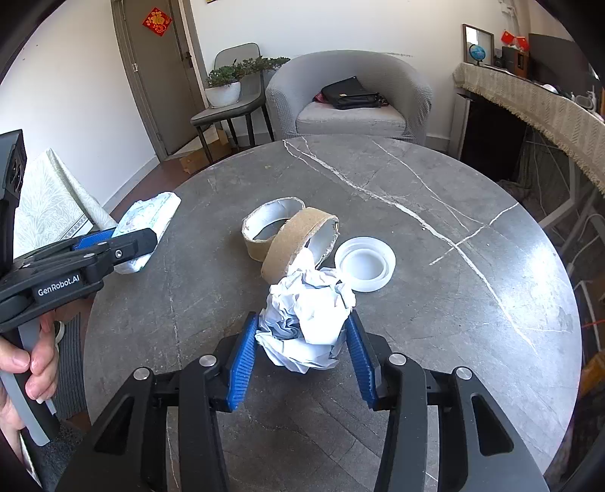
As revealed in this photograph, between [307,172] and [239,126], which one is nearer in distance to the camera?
[307,172]

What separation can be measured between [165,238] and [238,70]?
1271mm

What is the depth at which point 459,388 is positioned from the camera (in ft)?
0.178

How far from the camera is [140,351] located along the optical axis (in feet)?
0.432

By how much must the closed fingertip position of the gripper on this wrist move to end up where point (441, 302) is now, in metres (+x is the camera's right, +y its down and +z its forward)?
(0.090, -0.006, 0.001)

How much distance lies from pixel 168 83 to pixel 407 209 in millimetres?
2694

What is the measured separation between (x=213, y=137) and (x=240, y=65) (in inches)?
30.36

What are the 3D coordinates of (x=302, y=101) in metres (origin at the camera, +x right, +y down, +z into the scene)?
(0.003, -0.752, 0.960)

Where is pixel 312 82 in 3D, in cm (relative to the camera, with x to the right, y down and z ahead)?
(5.9, -96.7, 103.7)

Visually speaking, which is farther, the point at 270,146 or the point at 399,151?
the point at 270,146

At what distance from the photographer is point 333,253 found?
0.554 ft

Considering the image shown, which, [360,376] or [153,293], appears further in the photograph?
[153,293]

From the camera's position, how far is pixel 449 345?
110 mm

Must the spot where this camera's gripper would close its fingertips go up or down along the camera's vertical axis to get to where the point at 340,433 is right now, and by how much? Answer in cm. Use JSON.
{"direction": "down", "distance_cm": 5.3}

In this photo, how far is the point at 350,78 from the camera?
41.00 inches

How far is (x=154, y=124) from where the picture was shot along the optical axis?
5.496 ft

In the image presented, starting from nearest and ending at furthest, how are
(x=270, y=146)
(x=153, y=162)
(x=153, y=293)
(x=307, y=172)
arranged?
1. (x=153, y=293)
2. (x=307, y=172)
3. (x=270, y=146)
4. (x=153, y=162)

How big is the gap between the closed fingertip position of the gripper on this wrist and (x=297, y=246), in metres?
0.042

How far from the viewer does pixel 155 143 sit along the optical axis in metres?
1.798

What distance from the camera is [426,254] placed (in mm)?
156

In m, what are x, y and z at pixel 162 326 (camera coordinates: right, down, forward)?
(-0.104, 0.053, 0.144)

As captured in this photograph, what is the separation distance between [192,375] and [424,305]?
133 millimetres

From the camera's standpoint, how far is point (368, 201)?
0.669 feet

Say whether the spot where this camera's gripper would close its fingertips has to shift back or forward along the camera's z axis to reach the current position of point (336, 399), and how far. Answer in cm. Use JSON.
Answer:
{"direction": "back", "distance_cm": 2.6}

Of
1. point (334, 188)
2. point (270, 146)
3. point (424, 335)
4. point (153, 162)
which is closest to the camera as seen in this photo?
point (424, 335)

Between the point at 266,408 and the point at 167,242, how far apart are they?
0.598ft

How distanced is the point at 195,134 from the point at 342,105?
2.067 metres
